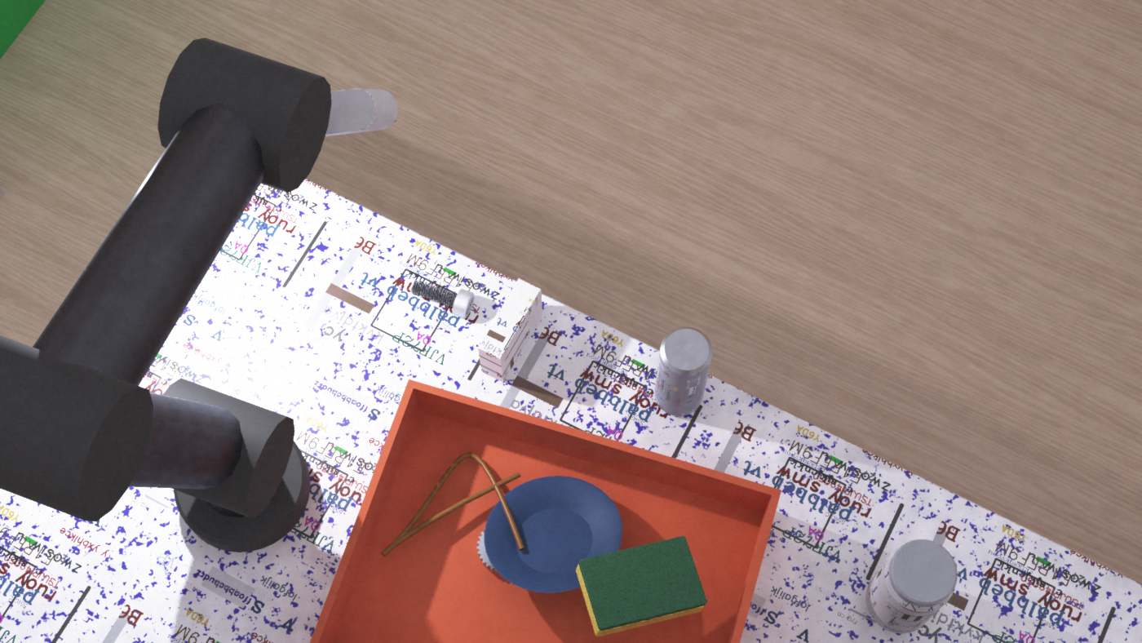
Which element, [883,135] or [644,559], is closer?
[644,559]

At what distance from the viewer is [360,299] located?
1775 mm

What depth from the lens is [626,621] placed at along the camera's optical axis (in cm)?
154.9

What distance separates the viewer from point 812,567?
5.448 ft

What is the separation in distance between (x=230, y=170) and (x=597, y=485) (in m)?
0.570

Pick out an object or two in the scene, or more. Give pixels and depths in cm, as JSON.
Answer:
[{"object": "sponge", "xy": [640, 586], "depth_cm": 156.8}, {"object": "box", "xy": [511, 330], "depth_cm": 168.3}]

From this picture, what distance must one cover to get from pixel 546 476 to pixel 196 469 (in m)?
0.412

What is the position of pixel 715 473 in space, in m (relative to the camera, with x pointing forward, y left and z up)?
(1.621, -0.147, -0.154)

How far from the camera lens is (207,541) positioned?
5.414ft

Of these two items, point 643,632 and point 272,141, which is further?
point 643,632

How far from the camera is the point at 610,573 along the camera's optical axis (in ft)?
5.152

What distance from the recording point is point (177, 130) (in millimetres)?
1365

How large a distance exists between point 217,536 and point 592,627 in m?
0.396

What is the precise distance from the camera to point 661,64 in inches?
109.37

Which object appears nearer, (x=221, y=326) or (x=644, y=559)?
(x=644, y=559)

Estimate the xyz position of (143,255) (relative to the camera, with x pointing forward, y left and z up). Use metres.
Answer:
(1.234, 0.331, 0.051)

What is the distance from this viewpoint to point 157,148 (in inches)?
106.88

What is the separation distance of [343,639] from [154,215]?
1.830 feet
